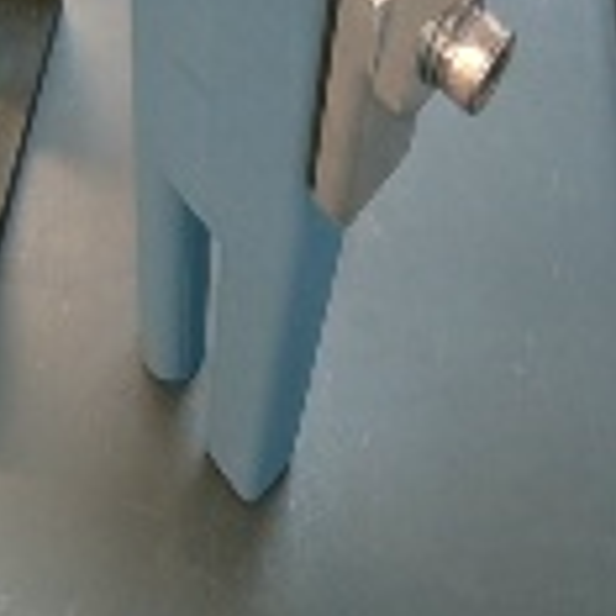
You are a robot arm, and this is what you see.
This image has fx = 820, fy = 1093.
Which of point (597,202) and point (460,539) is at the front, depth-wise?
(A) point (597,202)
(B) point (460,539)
B
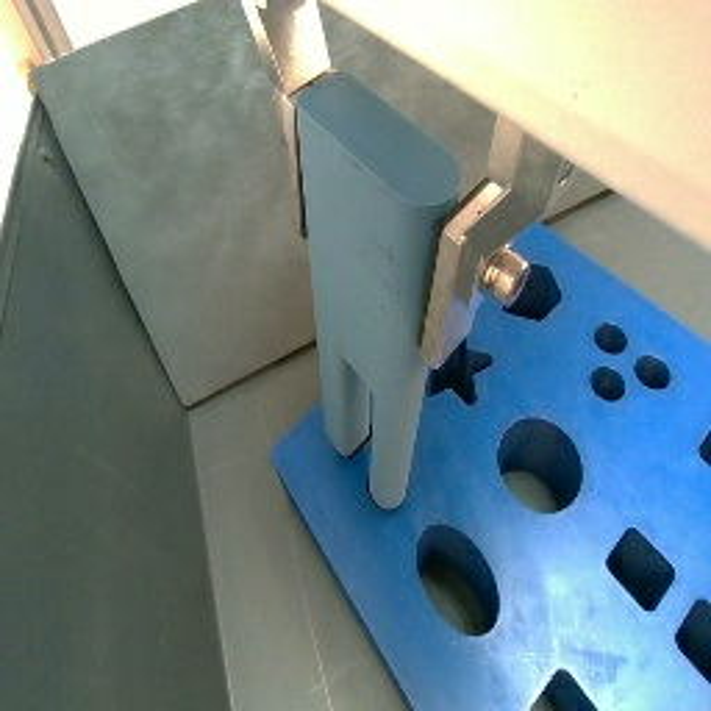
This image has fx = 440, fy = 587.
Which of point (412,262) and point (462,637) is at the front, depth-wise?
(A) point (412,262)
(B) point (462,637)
A
